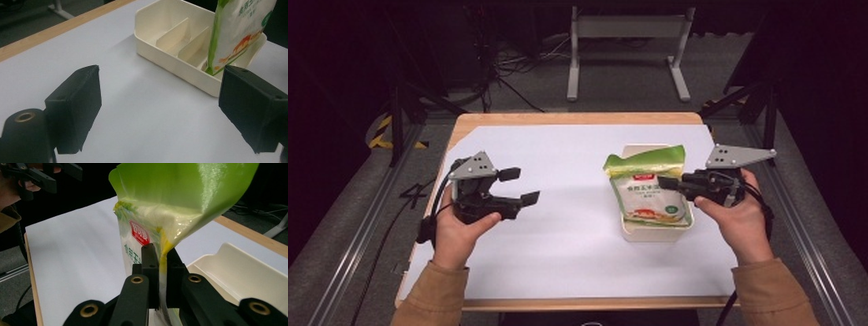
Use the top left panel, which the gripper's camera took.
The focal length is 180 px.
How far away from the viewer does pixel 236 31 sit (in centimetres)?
24.5

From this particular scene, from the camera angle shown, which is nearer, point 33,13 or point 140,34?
point 140,34

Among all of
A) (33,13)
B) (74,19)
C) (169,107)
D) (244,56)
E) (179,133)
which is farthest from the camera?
(33,13)

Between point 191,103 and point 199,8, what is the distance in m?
0.212

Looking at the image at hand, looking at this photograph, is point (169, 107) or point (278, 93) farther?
point (169, 107)

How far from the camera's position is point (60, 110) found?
71mm

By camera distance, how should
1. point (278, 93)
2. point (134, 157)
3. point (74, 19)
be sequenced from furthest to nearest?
point (74, 19), point (134, 157), point (278, 93)

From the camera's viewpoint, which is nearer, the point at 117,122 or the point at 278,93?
the point at 278,93

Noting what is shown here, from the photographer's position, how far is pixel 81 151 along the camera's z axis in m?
0.256

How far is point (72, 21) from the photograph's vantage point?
1.714 feet

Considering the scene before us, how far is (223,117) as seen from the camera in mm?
313

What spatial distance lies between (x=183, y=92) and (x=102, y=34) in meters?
0.255

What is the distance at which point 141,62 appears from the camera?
1.309ft

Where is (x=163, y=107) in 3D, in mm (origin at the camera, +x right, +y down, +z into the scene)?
(36, 46, 319)

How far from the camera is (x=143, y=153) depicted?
260 mm

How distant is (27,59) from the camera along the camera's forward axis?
37.9cm

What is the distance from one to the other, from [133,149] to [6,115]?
0.678 feet

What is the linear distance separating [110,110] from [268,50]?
0.437 m

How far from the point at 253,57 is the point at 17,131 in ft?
1.243

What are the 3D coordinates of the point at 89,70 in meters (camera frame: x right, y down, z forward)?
(-0.029, -0.006, 0.097)

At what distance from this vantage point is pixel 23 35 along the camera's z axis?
153.9 cm

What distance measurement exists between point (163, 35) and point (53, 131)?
328 millimetres

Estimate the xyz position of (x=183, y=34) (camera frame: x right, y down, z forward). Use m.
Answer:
(0.099, -0.115, 0.447)
